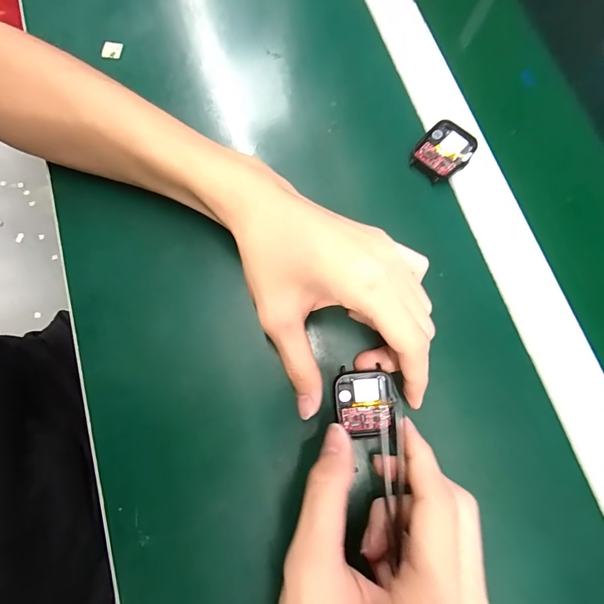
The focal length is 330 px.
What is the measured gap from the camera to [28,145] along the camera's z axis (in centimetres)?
23.5

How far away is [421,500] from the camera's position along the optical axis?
0.518 feet

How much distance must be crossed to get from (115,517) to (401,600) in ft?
0.56

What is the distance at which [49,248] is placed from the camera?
106.4 cm

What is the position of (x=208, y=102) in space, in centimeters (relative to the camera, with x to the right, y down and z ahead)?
(-7.7, -16.3, 27.0)

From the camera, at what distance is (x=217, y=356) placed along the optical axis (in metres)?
0.25

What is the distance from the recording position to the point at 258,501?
21.9cm

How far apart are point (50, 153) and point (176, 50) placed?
0.464 feet

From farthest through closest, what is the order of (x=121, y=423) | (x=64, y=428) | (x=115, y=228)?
(x=64, y=428) → (x=115, y=228) → (x=121, y=423)

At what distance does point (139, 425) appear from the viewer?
0.23 meters

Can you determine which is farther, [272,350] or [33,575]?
[33,575]

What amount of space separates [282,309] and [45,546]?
0.33 metres

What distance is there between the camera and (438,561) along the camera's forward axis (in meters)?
0.14

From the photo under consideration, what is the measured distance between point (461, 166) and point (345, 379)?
180 mm

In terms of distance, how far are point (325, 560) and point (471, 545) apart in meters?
0.07

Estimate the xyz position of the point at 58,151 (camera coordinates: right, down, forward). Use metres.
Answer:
(-0.170, -0.106, 0.231)

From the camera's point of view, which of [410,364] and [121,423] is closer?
[410,364]

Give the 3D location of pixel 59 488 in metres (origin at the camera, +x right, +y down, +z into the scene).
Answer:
(-0.232, 0.179, 0.316)

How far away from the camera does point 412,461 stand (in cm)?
17.5

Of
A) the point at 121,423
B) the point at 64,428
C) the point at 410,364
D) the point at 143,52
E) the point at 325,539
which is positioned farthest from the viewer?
the point at 64,428

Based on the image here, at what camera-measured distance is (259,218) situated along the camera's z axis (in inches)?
7.75

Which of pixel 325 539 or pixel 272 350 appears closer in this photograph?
pixel 325 539

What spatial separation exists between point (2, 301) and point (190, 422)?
118.9 centimetres
